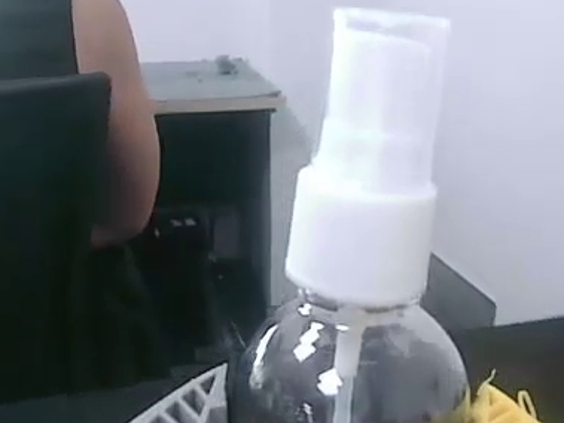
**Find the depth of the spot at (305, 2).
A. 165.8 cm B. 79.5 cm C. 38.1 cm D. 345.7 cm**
A.

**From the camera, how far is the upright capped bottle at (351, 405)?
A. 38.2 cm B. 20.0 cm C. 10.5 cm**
C.

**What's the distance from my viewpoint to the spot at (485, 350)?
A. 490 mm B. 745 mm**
A.

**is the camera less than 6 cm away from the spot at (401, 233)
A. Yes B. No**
B.

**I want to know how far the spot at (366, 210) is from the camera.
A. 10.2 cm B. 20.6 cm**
A.

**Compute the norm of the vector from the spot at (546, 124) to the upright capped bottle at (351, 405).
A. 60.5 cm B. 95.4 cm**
B.

